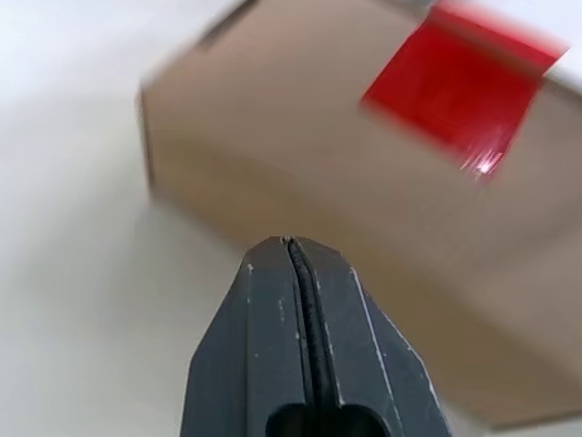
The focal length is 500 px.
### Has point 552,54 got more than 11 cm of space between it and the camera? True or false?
true

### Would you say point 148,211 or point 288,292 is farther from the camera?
Point 148,211 is further away.

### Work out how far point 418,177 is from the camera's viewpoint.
Point 418,177 sits about 14.1 cm away.

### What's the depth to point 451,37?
Looks like 17.4 cm.

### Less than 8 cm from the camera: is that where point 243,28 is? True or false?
false

